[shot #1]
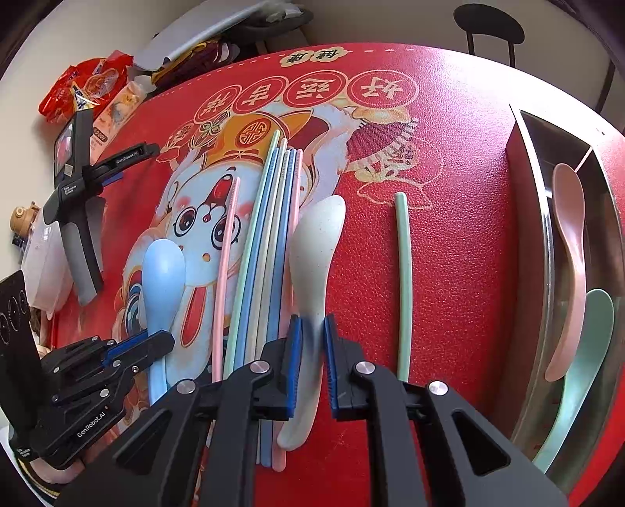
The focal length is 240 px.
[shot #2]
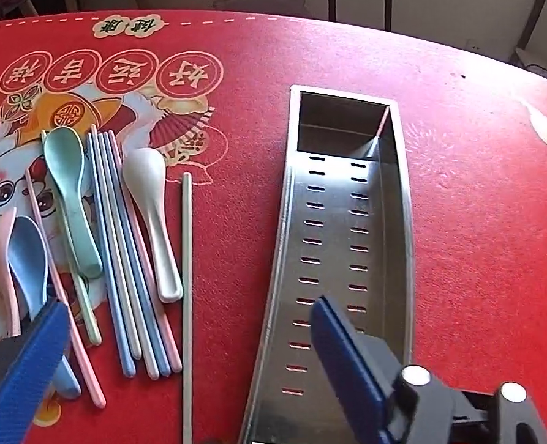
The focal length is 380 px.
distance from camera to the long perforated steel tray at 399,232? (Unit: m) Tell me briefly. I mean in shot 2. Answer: Close to 0.269 m.
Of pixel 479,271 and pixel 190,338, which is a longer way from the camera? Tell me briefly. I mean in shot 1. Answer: The farther one is pixel 190,338.
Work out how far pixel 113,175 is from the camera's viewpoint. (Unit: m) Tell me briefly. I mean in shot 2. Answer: Roughly 0.302 m.
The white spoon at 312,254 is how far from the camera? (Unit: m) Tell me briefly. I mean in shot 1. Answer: The depth is 0.121 m.
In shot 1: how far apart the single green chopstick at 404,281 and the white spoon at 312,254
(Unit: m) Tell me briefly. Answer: About 0.052 m apart.
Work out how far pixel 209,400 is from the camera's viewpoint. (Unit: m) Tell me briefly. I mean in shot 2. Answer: Around 0.228 m.
